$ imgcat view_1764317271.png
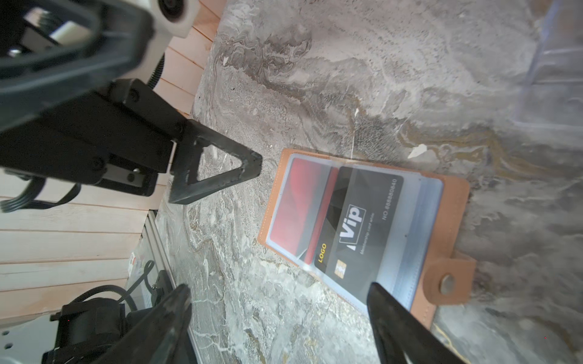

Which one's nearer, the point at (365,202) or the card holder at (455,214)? the card holder at (455,214)
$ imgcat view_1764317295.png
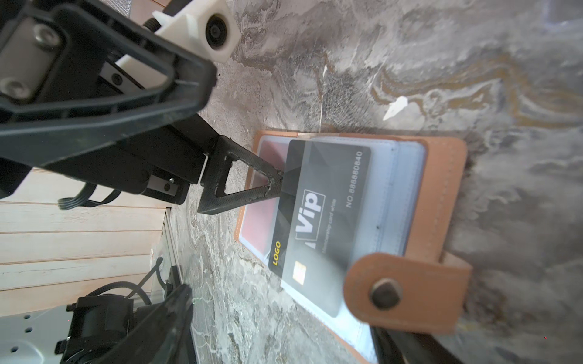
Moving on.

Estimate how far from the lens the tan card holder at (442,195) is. 80 millimeters
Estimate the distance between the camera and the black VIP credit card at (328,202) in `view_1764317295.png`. 113 millimeters
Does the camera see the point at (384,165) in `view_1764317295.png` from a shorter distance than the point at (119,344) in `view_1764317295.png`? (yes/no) no
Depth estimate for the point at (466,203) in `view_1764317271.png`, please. 126 millimeters
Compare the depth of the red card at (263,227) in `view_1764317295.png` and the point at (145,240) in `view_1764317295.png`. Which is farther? the point at (145,240) in `view_1764317295.png`
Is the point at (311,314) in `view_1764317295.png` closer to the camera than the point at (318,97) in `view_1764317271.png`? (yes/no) yes
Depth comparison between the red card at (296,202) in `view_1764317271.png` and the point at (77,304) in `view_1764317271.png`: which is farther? the point at (77,304) in `view_1764317271.png`
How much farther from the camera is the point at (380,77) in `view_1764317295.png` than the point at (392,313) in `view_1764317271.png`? 36 millimeters
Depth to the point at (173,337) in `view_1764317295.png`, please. 81 millimeters
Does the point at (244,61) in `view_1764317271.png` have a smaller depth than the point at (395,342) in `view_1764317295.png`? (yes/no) no
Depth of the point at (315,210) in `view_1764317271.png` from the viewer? 190 millimeters
